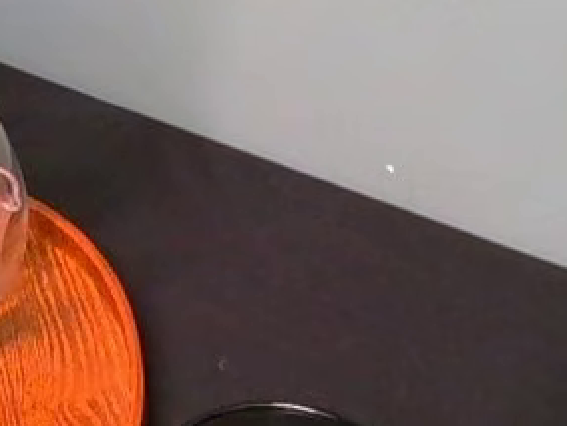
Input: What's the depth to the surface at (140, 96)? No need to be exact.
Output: About 18 in.
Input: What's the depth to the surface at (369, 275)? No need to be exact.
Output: About 13 in.
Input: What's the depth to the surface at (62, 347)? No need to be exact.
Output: About 11 in.
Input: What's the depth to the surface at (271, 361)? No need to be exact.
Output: About 11 in.
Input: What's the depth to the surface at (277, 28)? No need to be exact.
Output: About 15 in.
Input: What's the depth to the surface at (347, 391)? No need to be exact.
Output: About 11 in.
